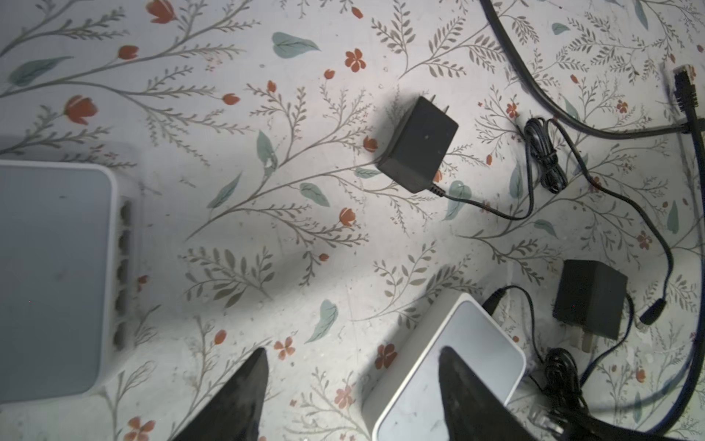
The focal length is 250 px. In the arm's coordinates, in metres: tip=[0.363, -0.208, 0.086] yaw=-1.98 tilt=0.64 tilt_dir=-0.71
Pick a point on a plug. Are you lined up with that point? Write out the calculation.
Plug: pixel (424, 132)
Spot straight below the gripper: (326, 319)
Offset right in the image: about 0.060 m
Offset up in the image: about 0.114 m
Image right, in the arm's axes = (cos(yaw), sin(yaw)) = (cos(-1.98), sin(-1.98)) = (-0.398, -0.917)
Image up, in the arm's axes = (-sin(yaw), cos(yaw)) = (0.917, -0.398)
Move = offset right * image right + offset up * image up = 0.060 * (-0.398, -0.917) + 0.114 * (0.917, -0.398) = (0.081, -0.100) m
New position = tip + move = (0.363, -0.208) + (0.081, -0.100) = (0.444, -0.308) m
Length of the move = sqrt(0.081^2 + (-0.100)^2) = 0.129 m
Lined up (within 0.02 m)? 0.129 >= 0.02, so no
